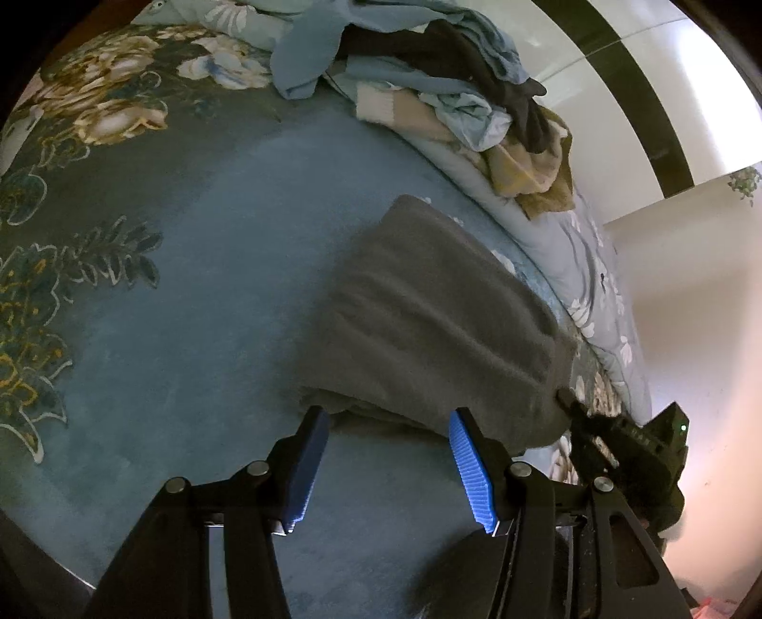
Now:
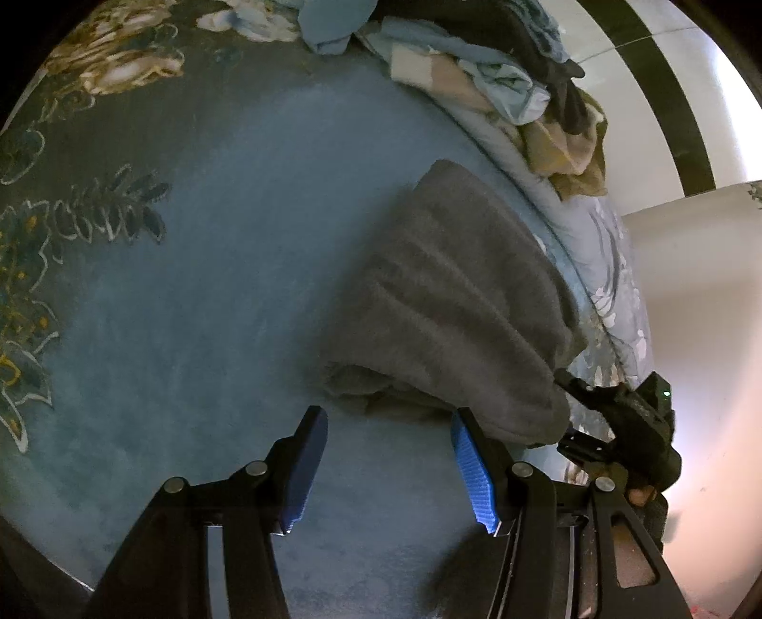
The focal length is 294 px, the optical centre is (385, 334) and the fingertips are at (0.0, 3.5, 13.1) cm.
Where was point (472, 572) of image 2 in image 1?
[454, 578]
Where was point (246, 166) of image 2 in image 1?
[225, 214]
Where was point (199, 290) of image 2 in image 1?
[188, 324]
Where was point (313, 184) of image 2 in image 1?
[284, 227]
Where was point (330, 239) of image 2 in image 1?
[300, 274]
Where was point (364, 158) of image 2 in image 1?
[330, 200]
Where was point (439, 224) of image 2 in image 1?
[401, 257]
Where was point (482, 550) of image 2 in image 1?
[464, 556]
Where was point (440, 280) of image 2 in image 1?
[402, 308]
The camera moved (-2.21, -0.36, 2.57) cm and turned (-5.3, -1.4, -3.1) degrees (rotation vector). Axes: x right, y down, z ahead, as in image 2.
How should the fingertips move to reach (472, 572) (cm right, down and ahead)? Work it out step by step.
Same point in image 1: (454, 578)
Lens distortion: large, but it mostly cancels out here
With the camera's turn undone = (454, 578) rotated by (5.3, 1.4, 3.1) degrees = (445, 540)
Disparity in y = 540 - 572 = -32 px
Pixels from centre = 540 - 334 = 206 px
Depth = (focal length * move down - pixels from centre * move ahead) / disparity = (294 * (-0.36) - 206 * 2.57) / (-32) = (-105.84 - 529.42) / (-32) = -635.26 / (-32) = 19.9 cm
Right of the camera ≈ 8.1 cm
Down from the camera ≈ 22.3 cm
Offset = (right, down, depth) - fingertips = (8.1, 22.3, 19.9) - (0.0, 3.5, 13.1) = (8.1, 18.8, 6.8) cm
If I closed now, would that point be between the fingertips? no
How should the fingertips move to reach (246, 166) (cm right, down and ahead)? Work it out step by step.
Same point in image 1: (225, 214)
Lens distortion: too large to triangulate
Depth ≈ 16.6 cm
Right of the camera ≈ -9.8 cm
Down from the camera ≈ -11.9 cm
Offset = (right, down, depth) - fingertips = (-9.8, -11.9, 16.6) - (0.0, 3.5, 13.1) = (-9.8, -15.4, 3.5) cm
If I closed now, would that point be between the fingertips? no
